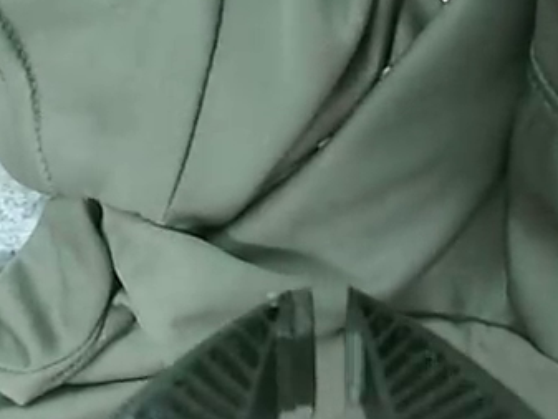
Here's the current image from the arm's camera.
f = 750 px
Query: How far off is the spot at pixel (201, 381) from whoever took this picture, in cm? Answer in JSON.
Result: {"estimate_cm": 10.3}
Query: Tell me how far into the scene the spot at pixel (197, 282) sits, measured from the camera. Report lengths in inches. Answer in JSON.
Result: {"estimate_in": 6.7}
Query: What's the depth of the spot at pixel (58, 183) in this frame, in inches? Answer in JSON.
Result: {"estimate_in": 6.8}
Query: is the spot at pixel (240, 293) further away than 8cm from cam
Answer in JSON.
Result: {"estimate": true}
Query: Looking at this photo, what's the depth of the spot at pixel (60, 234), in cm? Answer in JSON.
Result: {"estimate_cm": 18.8}
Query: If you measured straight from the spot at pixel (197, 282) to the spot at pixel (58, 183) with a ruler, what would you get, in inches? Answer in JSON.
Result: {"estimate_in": 1.5}
